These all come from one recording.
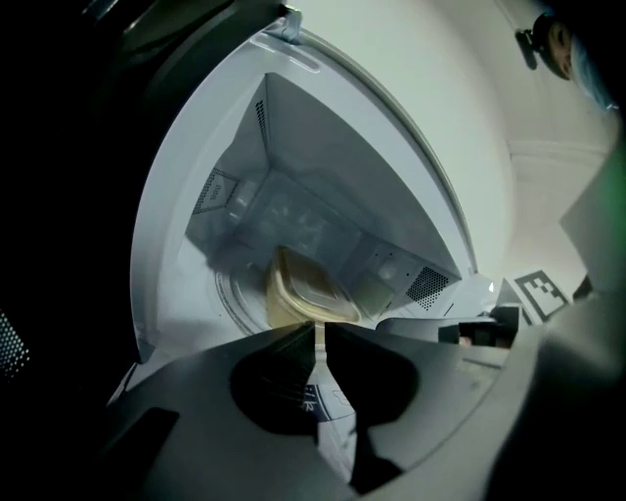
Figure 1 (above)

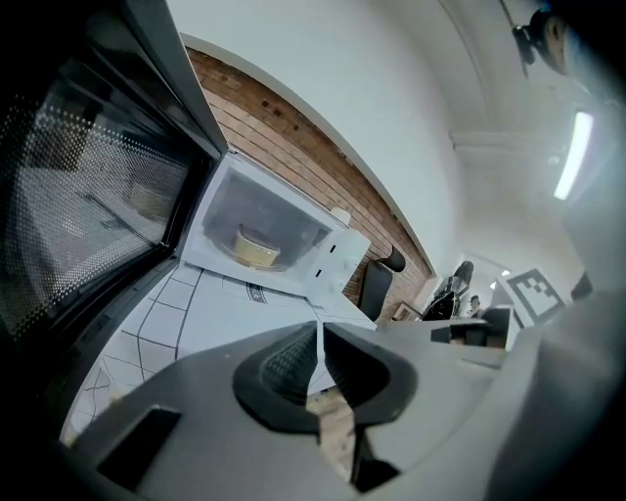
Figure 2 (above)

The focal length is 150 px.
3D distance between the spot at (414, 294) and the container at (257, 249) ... 2716 millimetres.
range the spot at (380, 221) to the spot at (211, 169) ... 1179 millimetres.
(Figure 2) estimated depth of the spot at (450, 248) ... 1997 millimetres.
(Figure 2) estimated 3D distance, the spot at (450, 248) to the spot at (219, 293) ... 3046 millimetres.
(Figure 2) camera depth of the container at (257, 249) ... 334 millimetres.
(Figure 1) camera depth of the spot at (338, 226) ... 361 millimetres.
